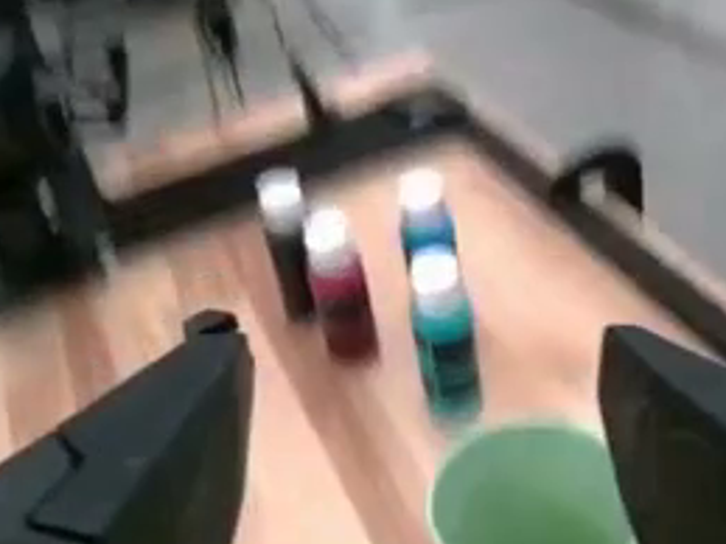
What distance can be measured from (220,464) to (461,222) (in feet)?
1.967

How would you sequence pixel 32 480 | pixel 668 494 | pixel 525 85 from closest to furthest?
pixel 32 480 → pixel 668 494 → pixel 525 85

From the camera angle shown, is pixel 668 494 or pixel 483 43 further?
pixel 483 43

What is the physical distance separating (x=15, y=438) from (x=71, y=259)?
0.552ft

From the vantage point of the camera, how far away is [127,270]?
701mm

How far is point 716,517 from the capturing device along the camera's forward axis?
0.081 metres

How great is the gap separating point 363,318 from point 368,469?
0.316 feet

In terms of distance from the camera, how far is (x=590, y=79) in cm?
264.6

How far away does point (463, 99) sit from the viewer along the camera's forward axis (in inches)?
31.40

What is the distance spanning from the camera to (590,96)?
2576 mm

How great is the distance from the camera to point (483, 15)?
10.220ft

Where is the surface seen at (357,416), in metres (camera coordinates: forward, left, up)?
(0.547, 0.004, -0.084)

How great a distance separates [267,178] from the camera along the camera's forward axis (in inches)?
29.86

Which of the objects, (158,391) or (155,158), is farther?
(155,158)

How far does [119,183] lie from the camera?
0.780 m

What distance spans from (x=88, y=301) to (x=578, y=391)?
0.364 meters

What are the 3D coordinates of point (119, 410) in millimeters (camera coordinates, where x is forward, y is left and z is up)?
(81, 22, -12)

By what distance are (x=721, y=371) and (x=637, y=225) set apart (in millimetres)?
567

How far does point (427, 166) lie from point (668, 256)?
22.5 cm

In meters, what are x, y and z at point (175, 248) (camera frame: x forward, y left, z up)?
(0.716, 0.148, 0.020)

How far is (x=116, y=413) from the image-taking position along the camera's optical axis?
8.0cm

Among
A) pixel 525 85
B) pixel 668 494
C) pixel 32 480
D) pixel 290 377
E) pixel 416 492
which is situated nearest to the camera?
pixel 32 480

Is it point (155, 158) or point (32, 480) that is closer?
point (32, 480)
